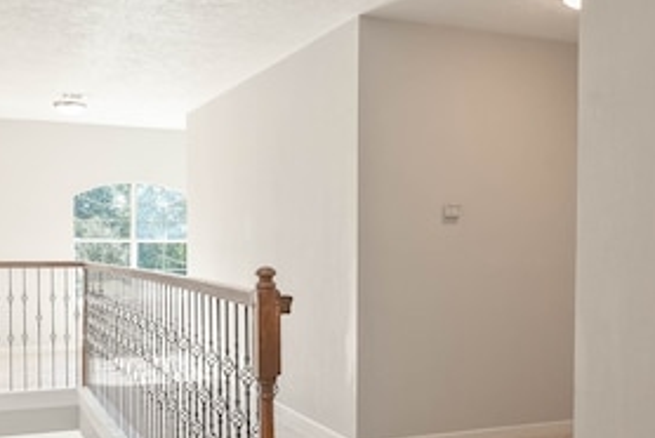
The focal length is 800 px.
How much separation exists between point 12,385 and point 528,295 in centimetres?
423

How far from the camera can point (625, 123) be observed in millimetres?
2755

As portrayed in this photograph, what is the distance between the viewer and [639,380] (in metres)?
2.66

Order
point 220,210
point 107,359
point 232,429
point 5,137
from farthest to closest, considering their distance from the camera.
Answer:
point 5,137
point 220,210
point 107,359
point 232,429

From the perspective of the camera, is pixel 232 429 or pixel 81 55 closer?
pixel 232 429

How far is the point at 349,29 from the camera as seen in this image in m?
4.67

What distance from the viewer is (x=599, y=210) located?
2862 millimetres

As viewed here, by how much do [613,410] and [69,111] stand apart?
6080 mm

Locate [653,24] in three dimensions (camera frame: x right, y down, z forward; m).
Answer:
(1.07, -0.63, 2.65)

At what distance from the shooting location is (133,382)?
4.50 metres

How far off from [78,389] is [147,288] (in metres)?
2.25

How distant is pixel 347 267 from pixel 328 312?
0.37 m

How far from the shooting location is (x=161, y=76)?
244 inches

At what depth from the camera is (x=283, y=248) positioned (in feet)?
18.2

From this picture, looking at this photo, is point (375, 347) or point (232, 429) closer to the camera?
point (232, 429)

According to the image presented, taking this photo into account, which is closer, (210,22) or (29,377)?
(210,22)

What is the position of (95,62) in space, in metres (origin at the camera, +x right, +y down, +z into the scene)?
(-1.67, -1.12, 5.74)

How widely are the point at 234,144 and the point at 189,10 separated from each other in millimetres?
2145

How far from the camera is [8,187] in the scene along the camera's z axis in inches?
329

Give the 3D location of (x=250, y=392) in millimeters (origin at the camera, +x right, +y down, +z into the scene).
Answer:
(-255, 575, 2604)

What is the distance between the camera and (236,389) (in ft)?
8.85

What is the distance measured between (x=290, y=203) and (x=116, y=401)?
1.74 metres

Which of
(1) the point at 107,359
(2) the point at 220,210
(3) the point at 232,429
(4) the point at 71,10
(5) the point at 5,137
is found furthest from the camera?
(5) the point at 5,137
